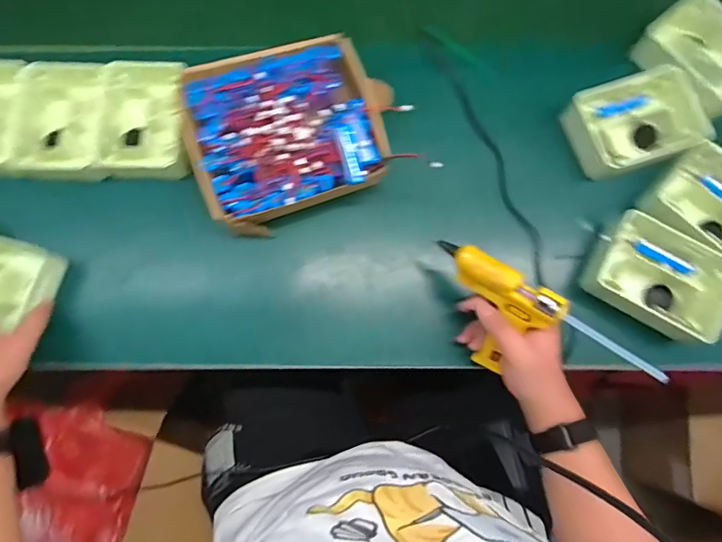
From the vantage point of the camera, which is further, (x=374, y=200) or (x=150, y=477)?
(x=150, y=477)

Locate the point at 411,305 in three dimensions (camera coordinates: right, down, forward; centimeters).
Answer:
(6.7, 4.6, 61.4)

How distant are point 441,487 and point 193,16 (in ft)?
2.580

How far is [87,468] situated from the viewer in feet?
2.994

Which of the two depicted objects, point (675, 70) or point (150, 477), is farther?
point (150, 477)

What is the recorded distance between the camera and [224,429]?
2.161ft

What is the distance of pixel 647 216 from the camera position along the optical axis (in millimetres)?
555

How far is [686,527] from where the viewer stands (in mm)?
985

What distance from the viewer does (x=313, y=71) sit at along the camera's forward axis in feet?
1.771

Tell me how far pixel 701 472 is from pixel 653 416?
0.130 m

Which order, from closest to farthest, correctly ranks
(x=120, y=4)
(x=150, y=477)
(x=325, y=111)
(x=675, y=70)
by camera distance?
1. (x=325, y=111)
2. (x=675, y=70)
3. (x=120, y=4)
4. (x=150, y=477)

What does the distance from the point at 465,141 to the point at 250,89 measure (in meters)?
0.283

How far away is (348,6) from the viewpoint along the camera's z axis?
720mm

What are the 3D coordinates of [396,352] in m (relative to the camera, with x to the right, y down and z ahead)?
(0.047, 0.108, 0.615)

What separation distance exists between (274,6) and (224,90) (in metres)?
0.309

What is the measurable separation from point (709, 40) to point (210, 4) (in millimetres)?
750

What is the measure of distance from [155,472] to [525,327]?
2.496 feet

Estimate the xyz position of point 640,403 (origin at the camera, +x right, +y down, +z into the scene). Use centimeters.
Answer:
(62.0, 29.3, 104.4)

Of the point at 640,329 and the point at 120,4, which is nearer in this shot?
the point at 640,329

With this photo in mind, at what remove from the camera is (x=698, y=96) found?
57.4 cm

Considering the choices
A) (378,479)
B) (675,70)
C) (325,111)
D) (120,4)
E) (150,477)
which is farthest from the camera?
(150,477)

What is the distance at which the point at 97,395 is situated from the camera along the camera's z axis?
2.928ft

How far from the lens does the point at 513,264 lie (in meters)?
0.594
